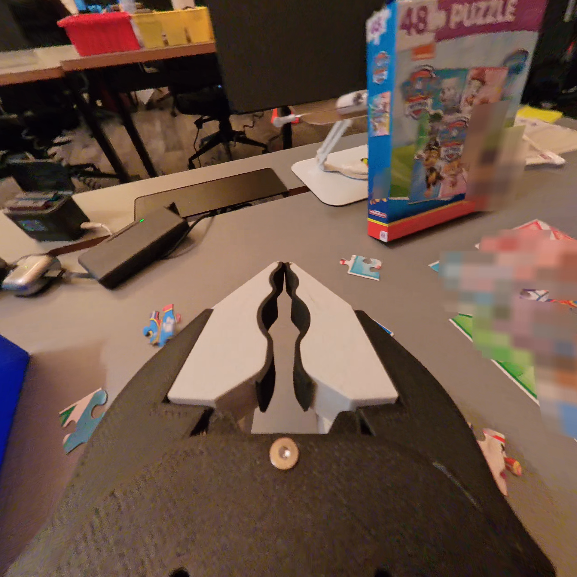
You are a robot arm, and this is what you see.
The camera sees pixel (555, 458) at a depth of 6.9 in.
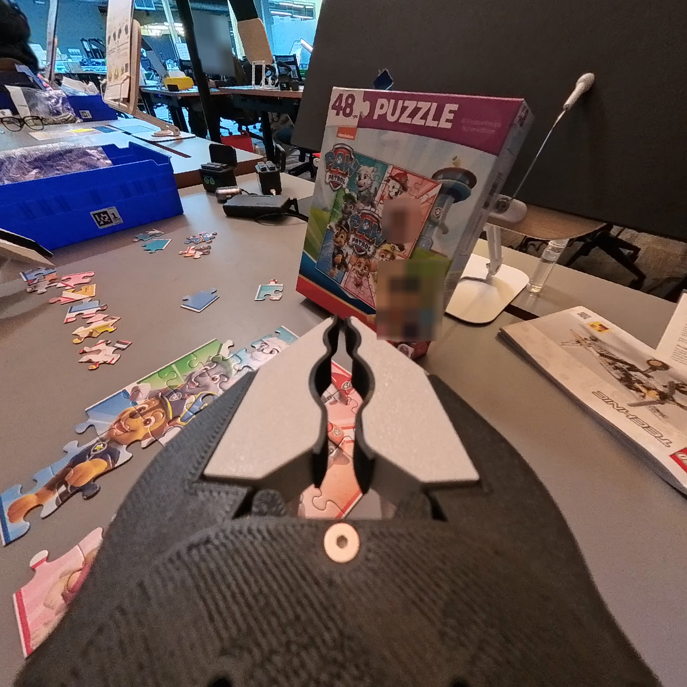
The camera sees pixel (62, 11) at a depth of 169.8 in.
